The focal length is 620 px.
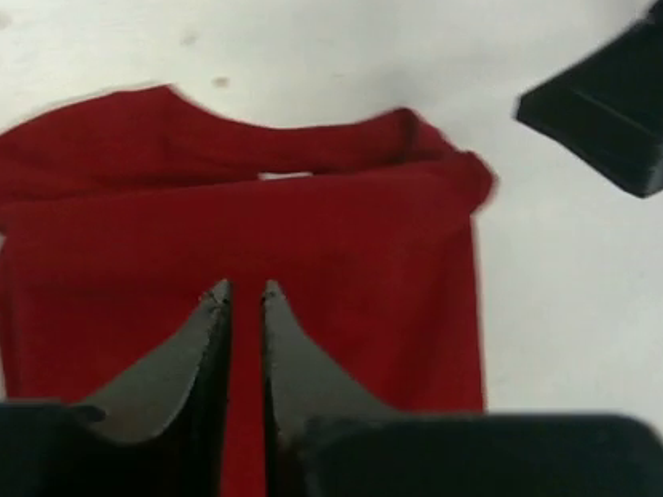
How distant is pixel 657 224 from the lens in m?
0.480

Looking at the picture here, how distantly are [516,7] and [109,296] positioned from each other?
1.027 ft

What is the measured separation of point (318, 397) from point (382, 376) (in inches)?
10.46

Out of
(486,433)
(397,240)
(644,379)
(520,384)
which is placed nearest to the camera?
(486,433)

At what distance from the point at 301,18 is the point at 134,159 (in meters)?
0.121

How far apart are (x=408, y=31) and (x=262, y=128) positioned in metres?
0.114

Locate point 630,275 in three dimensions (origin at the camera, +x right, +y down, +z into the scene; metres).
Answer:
(0.213, 0.019, 0.465)

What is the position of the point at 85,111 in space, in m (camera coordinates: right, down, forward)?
(-0.113, -0.063, 0.274)

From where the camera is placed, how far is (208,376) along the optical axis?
9.9cm

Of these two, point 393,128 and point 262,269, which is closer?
point 262,269

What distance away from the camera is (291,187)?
307mm

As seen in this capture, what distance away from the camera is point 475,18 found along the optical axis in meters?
0.391

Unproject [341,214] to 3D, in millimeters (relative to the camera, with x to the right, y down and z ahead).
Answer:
(4, -17, 314)

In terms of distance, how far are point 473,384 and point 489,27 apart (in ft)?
0.722

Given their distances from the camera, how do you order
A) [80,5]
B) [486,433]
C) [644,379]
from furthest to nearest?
[644,379], [80,5], [486,433]

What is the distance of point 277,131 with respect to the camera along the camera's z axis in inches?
12.74

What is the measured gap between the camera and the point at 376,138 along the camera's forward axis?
0.351 meters

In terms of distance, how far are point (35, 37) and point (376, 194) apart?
179 millimetres

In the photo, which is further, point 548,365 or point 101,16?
point 548,365

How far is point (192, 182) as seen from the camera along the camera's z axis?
301 millimetres

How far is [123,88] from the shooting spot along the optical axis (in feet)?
0.935

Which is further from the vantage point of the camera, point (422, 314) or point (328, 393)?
point (422, 314)

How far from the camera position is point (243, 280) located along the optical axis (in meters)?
0.301
